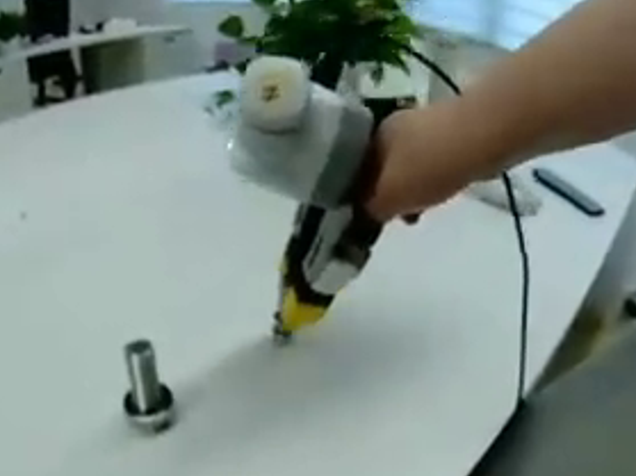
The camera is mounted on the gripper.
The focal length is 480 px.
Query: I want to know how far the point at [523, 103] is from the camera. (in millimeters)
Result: 242 mm
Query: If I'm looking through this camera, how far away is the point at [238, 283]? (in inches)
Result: 18.4 in
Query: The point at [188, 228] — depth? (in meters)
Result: 0.553 m
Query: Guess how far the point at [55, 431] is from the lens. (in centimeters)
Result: 28.5 cm
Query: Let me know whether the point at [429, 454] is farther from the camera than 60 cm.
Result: no
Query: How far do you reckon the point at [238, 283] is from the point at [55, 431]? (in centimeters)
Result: 22.9 cm
